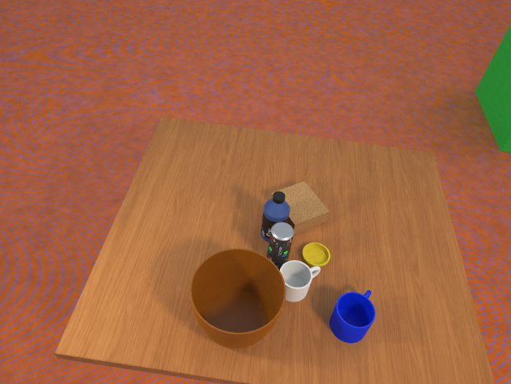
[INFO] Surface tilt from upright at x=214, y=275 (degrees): 12
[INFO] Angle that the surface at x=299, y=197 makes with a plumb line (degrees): 90
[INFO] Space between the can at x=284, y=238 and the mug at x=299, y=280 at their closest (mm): 15
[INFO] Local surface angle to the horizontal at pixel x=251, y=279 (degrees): 74
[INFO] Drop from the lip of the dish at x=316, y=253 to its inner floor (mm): 13
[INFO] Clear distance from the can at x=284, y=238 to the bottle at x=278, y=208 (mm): 33
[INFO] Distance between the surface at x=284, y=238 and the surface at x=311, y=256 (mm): 162
